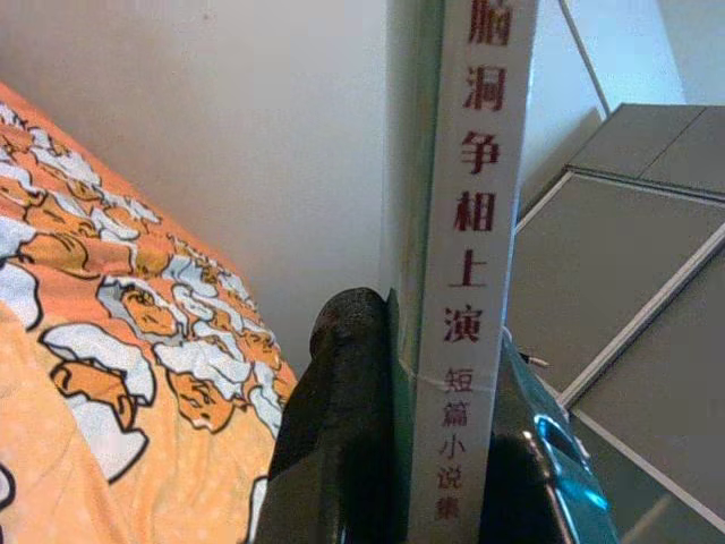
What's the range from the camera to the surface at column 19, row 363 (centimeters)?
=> About 42.2 cm.
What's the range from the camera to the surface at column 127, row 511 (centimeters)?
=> About 40.4 cm.
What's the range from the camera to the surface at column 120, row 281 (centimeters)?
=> About 74.3 cm.
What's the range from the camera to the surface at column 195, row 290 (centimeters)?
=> About 100.5 cm.
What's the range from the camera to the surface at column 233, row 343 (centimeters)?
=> About 91.6 cm.
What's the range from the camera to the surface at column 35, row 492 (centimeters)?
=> About 34.3 cm.
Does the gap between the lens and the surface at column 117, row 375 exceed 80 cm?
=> Nope.
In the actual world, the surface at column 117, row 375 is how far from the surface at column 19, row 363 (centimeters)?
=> About 12.6 cm.
